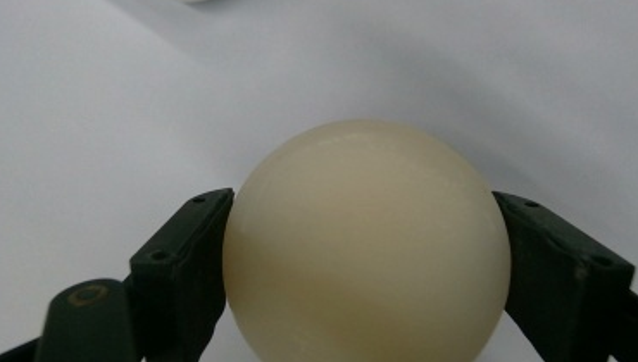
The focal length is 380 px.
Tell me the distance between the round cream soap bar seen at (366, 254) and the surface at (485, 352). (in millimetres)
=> 87 mm
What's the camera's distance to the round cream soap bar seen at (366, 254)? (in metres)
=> Around 0.08 m.
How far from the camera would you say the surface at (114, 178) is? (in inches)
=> It's 6 in away.
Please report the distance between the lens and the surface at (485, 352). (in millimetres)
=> Roughly 132 mm.
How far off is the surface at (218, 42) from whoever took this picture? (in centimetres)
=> The camera is 15 cm from the surface at (218, 42).
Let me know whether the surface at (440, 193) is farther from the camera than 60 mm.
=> Yes.
